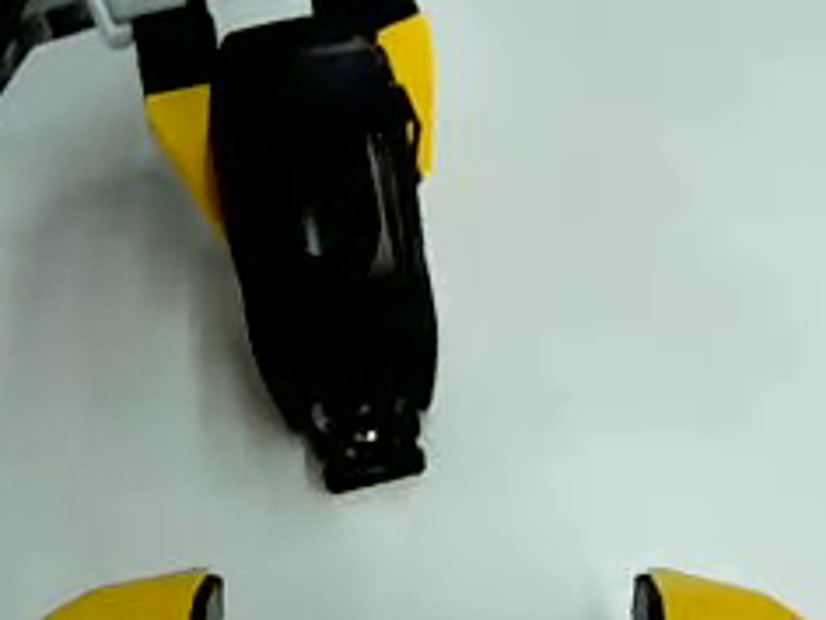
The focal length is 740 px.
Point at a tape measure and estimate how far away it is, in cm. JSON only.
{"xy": [330, 239], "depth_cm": 16.1}
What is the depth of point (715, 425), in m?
0.165
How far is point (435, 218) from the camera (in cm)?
25.0
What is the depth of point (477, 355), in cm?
19.5
